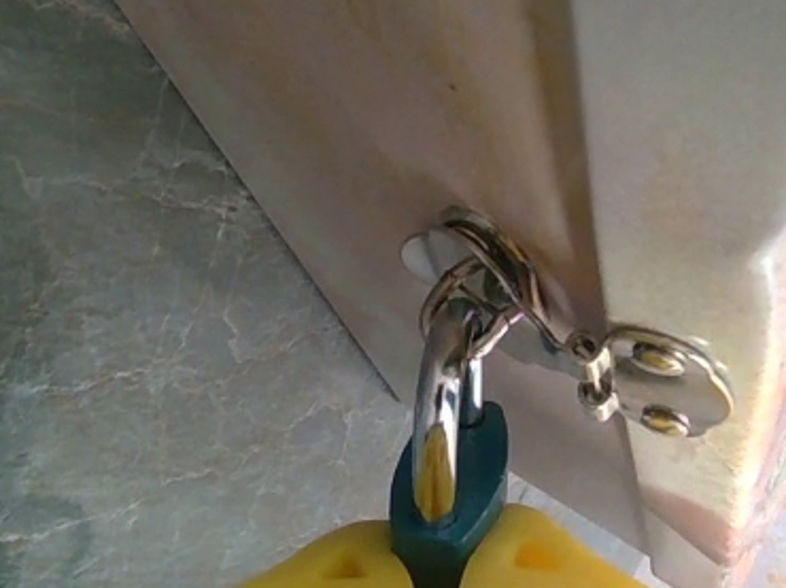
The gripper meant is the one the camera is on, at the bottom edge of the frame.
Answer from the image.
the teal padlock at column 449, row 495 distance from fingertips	1.6 centimetres.
